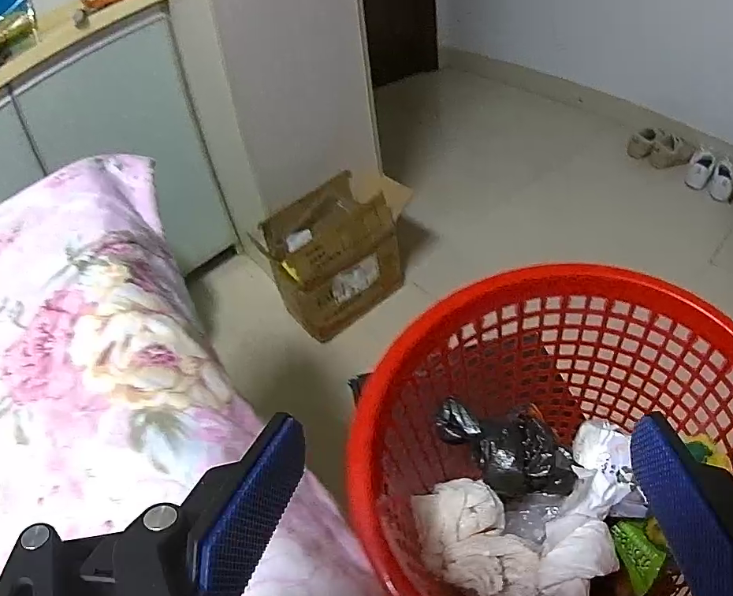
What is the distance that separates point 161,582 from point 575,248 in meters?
1.278

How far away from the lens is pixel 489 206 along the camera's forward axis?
136.6 centimetres

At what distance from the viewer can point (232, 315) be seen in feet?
4.003

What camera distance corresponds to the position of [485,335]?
0.251 metres

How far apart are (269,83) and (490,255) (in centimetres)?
69.5

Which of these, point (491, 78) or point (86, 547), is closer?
point (86, 547)

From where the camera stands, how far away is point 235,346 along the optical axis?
1.145 m

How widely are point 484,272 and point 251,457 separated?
113.4 centimetres

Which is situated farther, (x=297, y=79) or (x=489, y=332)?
(x=297, y=79)

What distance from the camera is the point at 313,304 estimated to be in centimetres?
103.1

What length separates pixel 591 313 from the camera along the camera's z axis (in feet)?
0.812

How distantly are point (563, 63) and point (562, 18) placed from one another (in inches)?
7.99

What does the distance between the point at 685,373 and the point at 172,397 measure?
271mm

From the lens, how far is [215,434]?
198 mm

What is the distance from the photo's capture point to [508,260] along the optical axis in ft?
3.924

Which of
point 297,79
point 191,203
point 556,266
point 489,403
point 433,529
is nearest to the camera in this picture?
point 433,529

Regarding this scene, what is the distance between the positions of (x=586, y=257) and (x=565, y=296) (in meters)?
1.029

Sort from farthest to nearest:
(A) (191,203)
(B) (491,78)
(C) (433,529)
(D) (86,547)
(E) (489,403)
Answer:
1. (B) (491,78)
2. (A) (191,203)
3. (E) (489,403)
4. (C) (433,529)
5. (D) (86,547)

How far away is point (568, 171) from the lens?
1.437 metres

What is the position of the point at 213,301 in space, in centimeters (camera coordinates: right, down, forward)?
(-41.2, 1.0, 126.4)

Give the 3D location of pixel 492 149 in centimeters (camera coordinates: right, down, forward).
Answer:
(42.2, -51.7, 158.9)

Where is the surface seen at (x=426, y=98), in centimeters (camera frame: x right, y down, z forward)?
(23.0, -85.5, 195.4)

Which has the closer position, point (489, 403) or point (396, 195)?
point (489, 403)
